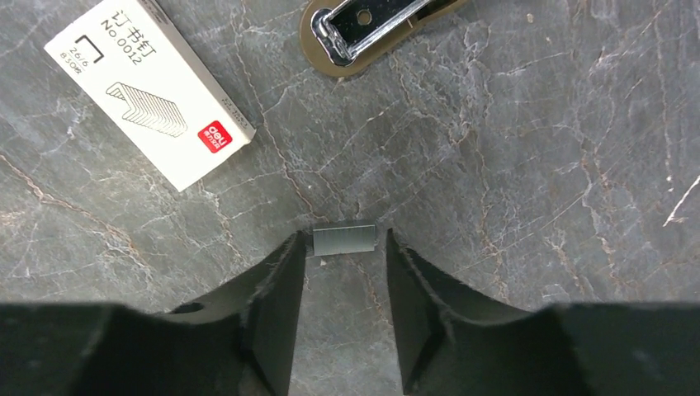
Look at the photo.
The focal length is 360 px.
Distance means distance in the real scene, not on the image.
<question>Measure how far the point at (337, 380) and the point at (459, 166) are from each other. A rough figure will do. Write numbers in words.</question>
<answer>Thirteen centimetres</answer>
<question>Can you tell how far the point at (659, 237) is from the camera? A rough figure will do. Write numbers in words.</question>
<answer>Nineteen centimetres</answer>
<question>What is the distance between the camera and the point at (311, 378)? A rough figure will do. Write numbers in words.</question>
<answer>Eighteen centimetres</answer>
<question>The point at (481, 49) is how far from the camera? A rough figure will do. Write numbers in words.</question>
<answer>Fourteen centimetres</answer>
<question>Which is the more faraway one, the point at (459, 166) or the point at (111, 338)?</question>
<answer>The point at (459, 166)</answer>
<question>What's the camera depth reading for the point at (337, 380)? A rough figure will do. Write numbers in words.</question>
<answer>Nineteen centimetres</answer>
